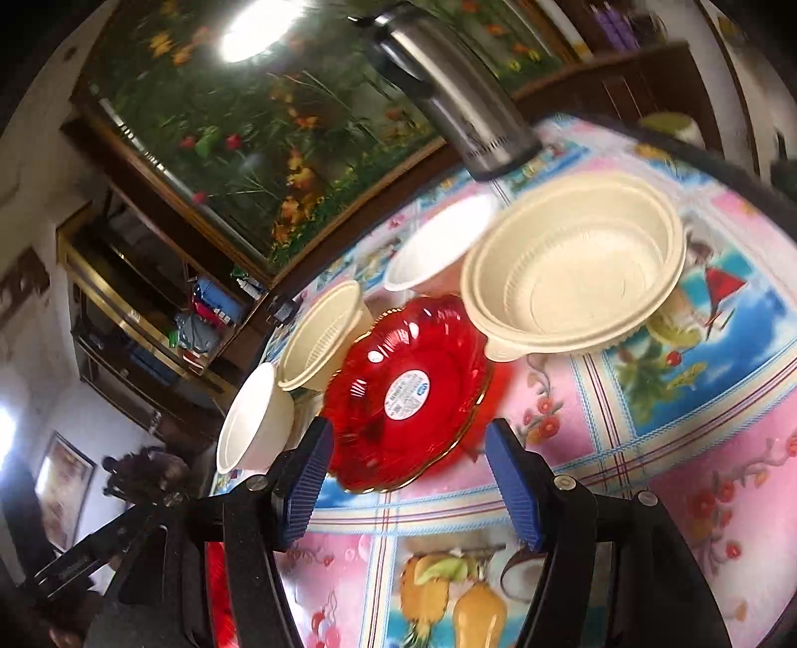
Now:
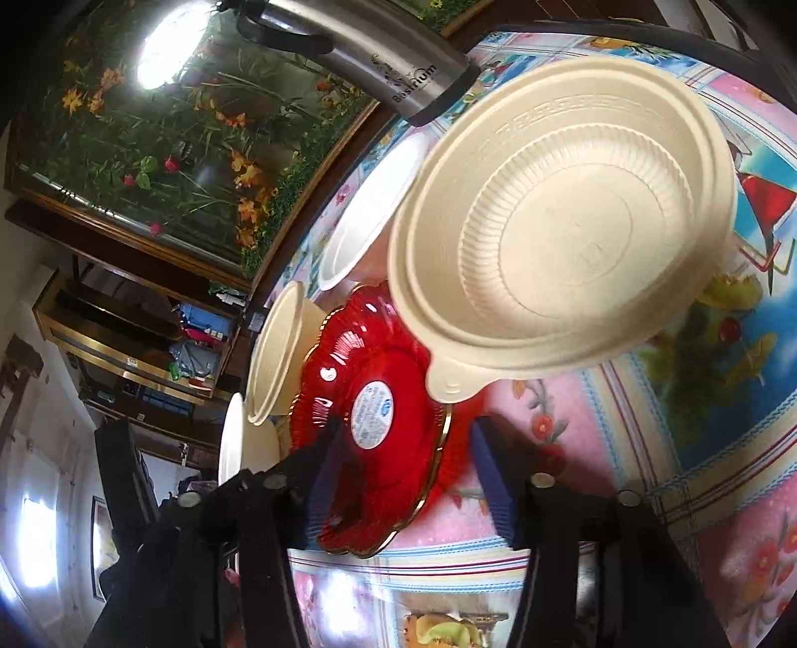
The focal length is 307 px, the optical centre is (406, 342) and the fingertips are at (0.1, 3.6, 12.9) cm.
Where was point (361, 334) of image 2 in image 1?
[410, 333]
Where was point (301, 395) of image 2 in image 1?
[342, 371]
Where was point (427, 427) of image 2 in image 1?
[458, 403]
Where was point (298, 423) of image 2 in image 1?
[334, 393]
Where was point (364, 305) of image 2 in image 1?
[422, 310]
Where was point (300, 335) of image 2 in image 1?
[358, 320]
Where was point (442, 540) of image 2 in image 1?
[455, 487]
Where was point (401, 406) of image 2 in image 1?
[437, 389]
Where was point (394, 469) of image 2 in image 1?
[422, 433]
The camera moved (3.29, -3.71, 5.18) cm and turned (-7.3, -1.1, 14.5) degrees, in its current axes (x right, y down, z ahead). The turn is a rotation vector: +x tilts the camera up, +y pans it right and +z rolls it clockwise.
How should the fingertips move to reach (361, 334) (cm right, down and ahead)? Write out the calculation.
Same point in image 1: (410, 333)
Lens distortion: small
With the camera's turn undone = (410, 333) rotated by (7.3, 1.1, -14.5) degrees = (409, 292)
Disparity in x = 409 - 361 = 48 px
Pixels from centre = 409 - 406 = 3 px
Depth = (focal length * move right - pixels from centre * move ahead) / disparity = (307 * 3.29 - 3 * 5.18) / 48 = (1010.03 - 15.54) / 48 = 994.49 / 48 = 20.7 cm
Right of the camera = (x - centre x) * depth / focal length = (361 - 406) * 20.7 / 307 = -3.0 cm
Down from the camera = (y - centre y) * depth / focal length = (334 - 342) * 20.7 / 307 = -0.5 cm
From the fingertips = (right, down, depth) - fingertips = (-3.0, -0.5, 20.7) - (0.1, 3.6, 12.9) = (-3.1, -4.1, 7.8) cm
Between the fingers? no
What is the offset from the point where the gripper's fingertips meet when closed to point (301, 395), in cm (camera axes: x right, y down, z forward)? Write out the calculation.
Same point in image 1: (342, 371)
Lens distortion: too large to triangulate
Estimated depth: about 22.4 cm
Right of the camera: about -8.1 cm
Down from the camera: about 4.1 cm
From the fingertips = (right, down, depth) - fingertips = (-8.1, 4.1, 22.4) - (0.1, 3.6, 12.9) = (-8.2, 0.5, 9.5) cm
Between the fingers? no
